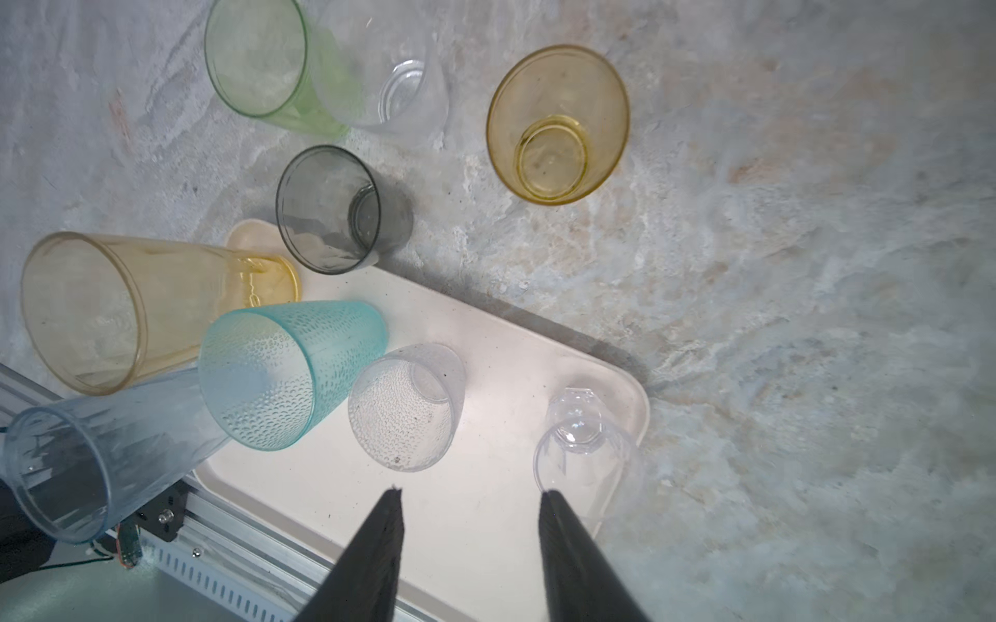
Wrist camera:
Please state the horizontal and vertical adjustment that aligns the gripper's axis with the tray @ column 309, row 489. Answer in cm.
16.9 cm left and 21.7 cm down

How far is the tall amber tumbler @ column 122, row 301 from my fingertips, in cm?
21.5 cm

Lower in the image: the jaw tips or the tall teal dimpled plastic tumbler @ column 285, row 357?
the jaw tips

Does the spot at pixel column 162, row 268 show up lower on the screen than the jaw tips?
no

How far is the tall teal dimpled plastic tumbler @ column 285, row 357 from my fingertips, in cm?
14.9 cm

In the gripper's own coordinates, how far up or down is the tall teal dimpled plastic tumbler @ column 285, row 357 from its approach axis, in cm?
2.1 cm down

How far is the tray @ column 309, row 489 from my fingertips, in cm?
32.6 cm

